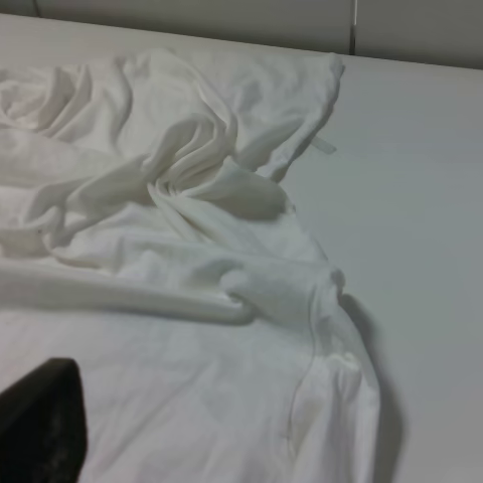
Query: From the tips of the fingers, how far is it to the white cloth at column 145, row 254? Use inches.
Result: 12.8 in
